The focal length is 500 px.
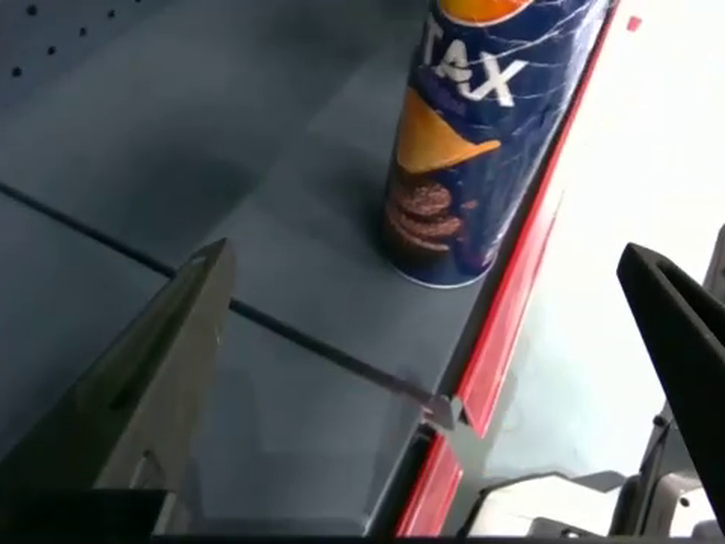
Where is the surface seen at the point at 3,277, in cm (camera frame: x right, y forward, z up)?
(-16.2, 23.4, -0.3)

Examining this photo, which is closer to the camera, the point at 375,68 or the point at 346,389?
the point at 346,389

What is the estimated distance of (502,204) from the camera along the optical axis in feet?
0.671

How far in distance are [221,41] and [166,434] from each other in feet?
1.084

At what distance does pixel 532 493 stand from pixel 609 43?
0.743 meters

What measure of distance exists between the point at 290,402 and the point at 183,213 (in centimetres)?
11.8

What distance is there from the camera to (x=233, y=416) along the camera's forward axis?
20.3 cm

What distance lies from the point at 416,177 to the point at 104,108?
21.0 centimetres

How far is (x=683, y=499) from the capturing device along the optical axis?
376mm

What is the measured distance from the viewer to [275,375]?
0.700 feet

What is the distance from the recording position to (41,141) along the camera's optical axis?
0.284 metres

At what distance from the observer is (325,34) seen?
366 millimetres

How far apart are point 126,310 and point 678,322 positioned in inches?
8.43

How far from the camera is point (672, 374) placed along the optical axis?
9.8cm

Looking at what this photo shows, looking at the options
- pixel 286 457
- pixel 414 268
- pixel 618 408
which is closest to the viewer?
pixel 286 457

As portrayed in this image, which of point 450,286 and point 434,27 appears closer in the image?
point 434,27

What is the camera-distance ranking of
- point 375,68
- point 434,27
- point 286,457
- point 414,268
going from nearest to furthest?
1. point 434,27
2. point 286,457
3. point 414,268
4. point 375,68

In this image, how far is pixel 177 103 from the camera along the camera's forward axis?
30.9 cm

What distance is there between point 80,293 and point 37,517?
0.623 feet

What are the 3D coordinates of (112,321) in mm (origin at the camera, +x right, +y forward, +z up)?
(-109, 224, -22)

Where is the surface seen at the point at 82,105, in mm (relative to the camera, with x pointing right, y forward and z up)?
(-164, 302, 98)

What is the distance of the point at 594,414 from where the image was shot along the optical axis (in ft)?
3.589

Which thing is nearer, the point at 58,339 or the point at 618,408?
the point at 58,339
